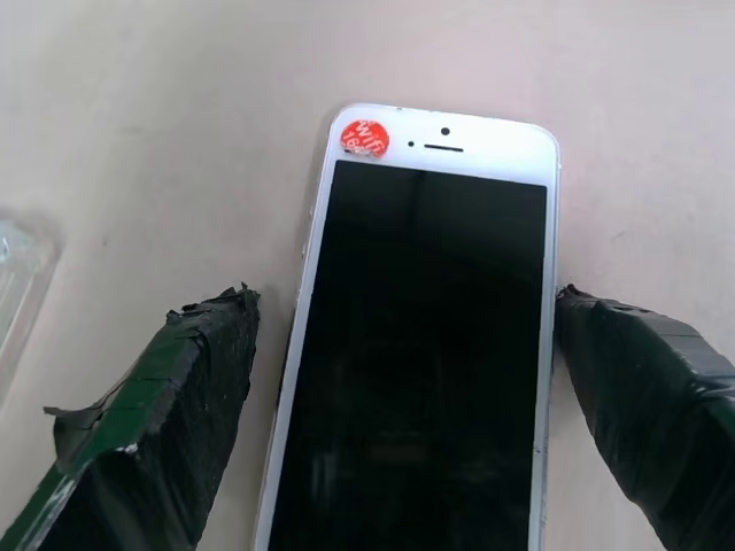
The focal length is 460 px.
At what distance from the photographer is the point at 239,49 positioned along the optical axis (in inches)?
5.06

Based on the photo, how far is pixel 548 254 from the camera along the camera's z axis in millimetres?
103

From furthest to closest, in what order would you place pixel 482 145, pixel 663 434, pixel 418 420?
pixel 482 145 > pixel 418 420 > pixel 663 434

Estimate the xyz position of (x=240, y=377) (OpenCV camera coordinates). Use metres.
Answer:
(-0.024, 0.020, 0.088)

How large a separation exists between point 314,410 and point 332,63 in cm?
9.3

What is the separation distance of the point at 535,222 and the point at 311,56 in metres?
0.08

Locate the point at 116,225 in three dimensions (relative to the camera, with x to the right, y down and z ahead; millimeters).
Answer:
(-63, -13, 115)

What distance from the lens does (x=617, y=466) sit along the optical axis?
0.07 meters

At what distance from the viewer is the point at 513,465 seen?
0.289ft

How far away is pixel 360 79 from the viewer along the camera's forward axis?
0.12 metres

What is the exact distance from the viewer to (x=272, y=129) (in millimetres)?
121

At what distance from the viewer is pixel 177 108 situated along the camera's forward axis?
0.407 feet

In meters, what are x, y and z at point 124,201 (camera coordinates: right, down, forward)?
(-0.062, -0.019, 0.116)

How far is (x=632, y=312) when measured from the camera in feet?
0.24

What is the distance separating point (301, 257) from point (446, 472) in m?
0.06

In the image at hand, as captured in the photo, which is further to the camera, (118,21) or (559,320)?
(118,21)

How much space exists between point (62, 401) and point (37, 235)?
0.04 m

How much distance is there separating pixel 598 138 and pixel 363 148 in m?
0.06

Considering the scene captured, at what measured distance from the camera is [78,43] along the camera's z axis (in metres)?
0.13

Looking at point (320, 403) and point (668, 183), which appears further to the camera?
point (668, 183)

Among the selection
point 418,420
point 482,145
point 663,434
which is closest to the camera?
point 663,434

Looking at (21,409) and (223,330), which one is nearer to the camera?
(223,330)
